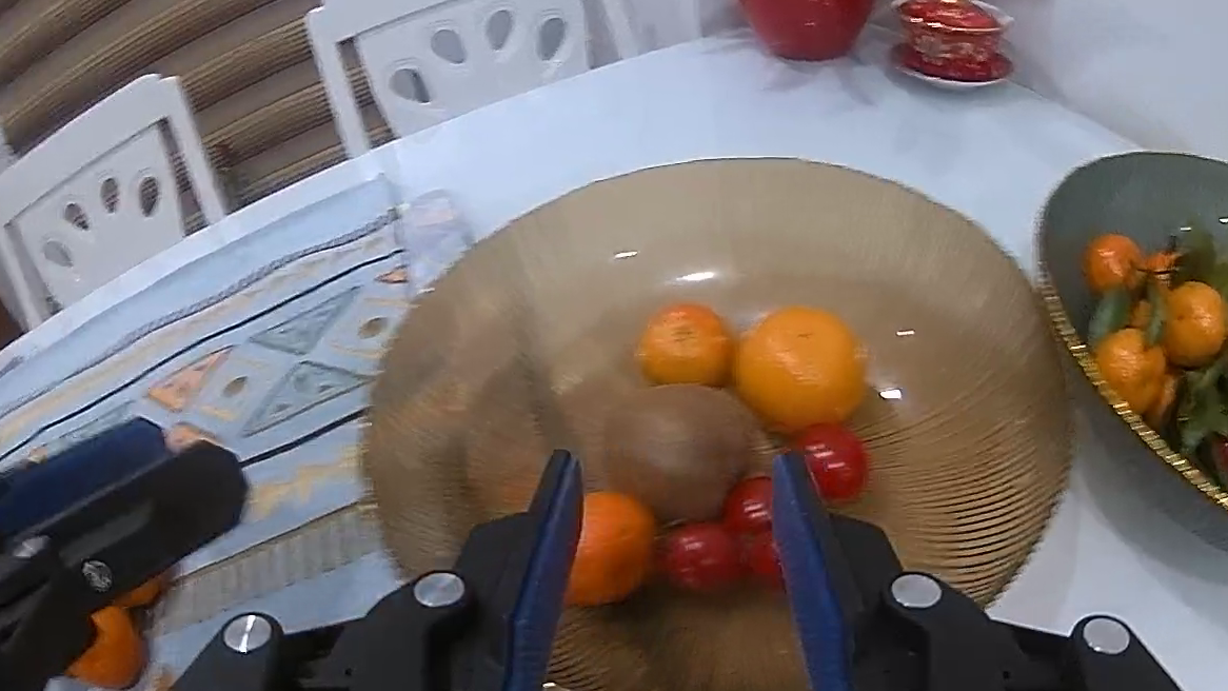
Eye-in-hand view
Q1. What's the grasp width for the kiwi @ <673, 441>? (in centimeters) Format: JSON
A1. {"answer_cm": 5.4}

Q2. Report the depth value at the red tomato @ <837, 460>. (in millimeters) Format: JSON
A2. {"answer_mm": 235}

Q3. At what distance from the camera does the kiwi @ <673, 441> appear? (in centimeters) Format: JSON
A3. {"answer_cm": 23.4}

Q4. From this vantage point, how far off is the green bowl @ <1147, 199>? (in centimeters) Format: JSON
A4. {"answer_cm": 29.2}

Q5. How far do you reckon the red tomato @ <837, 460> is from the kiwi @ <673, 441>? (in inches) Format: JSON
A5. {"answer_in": 2.5}

